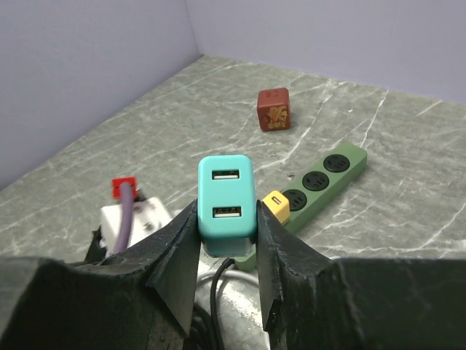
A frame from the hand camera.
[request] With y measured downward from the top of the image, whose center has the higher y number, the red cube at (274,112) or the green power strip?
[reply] the green power strip
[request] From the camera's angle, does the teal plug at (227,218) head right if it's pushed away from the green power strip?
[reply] no
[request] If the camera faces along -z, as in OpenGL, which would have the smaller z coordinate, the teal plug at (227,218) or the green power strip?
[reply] the green power strip
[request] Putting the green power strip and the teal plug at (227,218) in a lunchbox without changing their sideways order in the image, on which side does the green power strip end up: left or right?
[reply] right
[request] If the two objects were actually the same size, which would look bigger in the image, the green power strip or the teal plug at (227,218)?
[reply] the teal plug
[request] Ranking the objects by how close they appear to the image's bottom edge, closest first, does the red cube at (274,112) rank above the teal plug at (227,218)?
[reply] no
